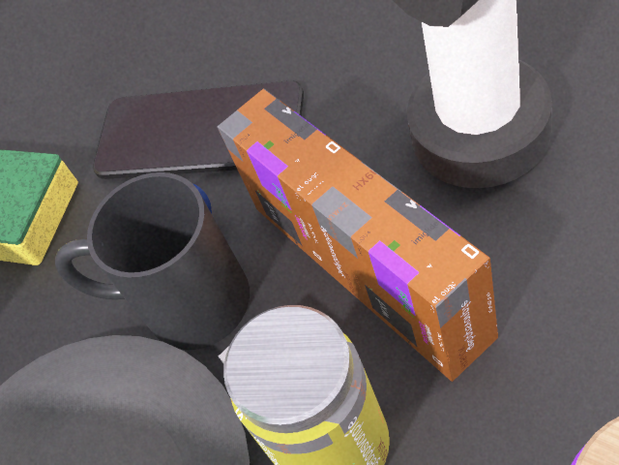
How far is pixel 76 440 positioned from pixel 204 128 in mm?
239

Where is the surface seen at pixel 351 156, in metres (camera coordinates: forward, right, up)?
(0.488, 0.023, 0.042)

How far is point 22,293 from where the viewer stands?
0.604 meters

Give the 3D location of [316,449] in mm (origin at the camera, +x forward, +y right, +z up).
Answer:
(410, 3, -101)

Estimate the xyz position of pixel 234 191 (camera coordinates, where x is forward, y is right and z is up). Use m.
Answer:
(0.611, -0.052, 0.029)

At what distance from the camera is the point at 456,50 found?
490 millimetres

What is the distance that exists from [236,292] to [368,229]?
11.5 centimetres

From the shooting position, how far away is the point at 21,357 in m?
0.574

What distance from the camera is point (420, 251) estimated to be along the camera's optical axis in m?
0.445

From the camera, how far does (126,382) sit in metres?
0.535

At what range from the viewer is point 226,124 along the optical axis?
0.522 metres

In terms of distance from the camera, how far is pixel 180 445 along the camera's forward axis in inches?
20.10

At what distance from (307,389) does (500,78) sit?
0.228 m

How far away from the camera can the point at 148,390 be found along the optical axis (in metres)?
0.529

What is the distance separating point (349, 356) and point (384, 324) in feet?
0.434

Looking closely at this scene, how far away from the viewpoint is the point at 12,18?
2.539 ft
